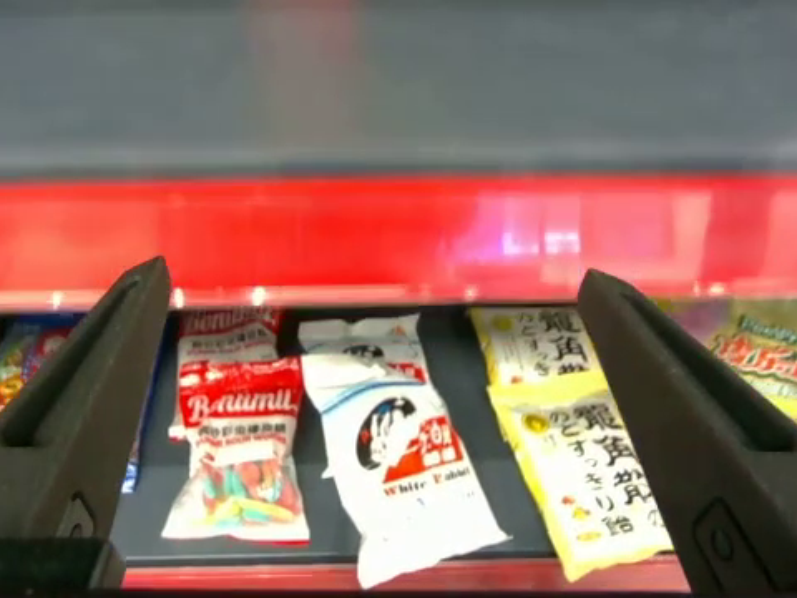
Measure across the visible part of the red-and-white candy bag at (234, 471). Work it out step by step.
Actual size ~ 16.7 cm
Edges: (234, 364), (234, 537)
Size in pixels = 537 - 364 = 173 px
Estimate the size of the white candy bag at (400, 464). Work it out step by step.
Actual size ~ 18.9 cm
Edges: (365, 360), (435, 564)
Size in pixels = sqrt((435 - 365)**2 + (564 - 360)**2) = 216 px
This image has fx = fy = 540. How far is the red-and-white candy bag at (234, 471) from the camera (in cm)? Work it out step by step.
Distance from the camera = focal length * actual size / size in pixels = 540 * 16.7 / 173 = 52.1 cm
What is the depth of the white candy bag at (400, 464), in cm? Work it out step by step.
Distance from the camera = focal length * actual size / size in pixels = 540 * 18.9 / 216 = 47.2 cm
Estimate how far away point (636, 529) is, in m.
0.472
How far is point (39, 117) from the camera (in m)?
0.191
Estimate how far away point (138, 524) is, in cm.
48.9
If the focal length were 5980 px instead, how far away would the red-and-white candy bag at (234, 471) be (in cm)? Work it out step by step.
Distance from the camera = focal length * actual size / size in pixels = 5980 * 16.7 / 173 = 577.3 cm
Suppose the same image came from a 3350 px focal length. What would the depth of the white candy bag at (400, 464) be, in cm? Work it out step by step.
Distance from the camera = focal length * actual size / size in pixels = 3350 * 18.9 / 216 = 293.1 cm
